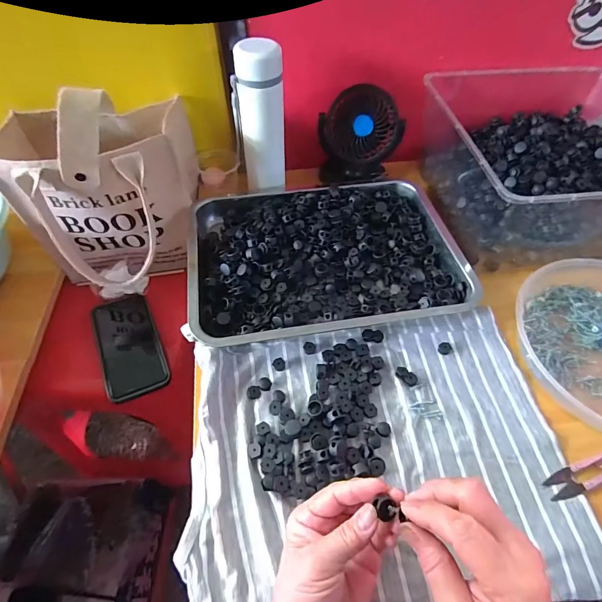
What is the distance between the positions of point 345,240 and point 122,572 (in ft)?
2.015

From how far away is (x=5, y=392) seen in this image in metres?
0.443

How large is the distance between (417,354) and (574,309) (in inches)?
8.25

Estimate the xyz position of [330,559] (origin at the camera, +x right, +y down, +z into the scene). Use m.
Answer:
(0.021, 0.184, 0.267)

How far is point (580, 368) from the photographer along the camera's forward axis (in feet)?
1.373

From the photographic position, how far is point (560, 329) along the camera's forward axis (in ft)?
1.461

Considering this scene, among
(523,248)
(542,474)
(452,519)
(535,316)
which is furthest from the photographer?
(523,248)

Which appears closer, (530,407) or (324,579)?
(324,579)

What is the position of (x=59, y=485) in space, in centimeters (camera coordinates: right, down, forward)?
(-43.4, 33.1, 67.3)

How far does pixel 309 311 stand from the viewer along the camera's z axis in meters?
0.451

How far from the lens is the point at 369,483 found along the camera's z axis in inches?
11.51

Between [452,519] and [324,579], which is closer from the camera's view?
[452,519]

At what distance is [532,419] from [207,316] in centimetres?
36.4

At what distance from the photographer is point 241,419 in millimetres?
387

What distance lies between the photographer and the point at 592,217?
1.686 ft

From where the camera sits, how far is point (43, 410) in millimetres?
580

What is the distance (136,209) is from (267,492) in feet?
1.262

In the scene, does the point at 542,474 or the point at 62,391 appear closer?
the point at 542,474

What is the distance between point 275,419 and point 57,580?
19.54 inches

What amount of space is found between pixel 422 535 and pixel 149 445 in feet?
2.636

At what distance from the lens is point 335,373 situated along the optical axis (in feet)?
1.345

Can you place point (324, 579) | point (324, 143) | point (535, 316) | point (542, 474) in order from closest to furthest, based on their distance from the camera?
point (324, 579) → point (542, 474) → point (535, 316) → point (324, 143)

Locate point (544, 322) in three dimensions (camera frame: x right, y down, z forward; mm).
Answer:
(295, 25, 453)
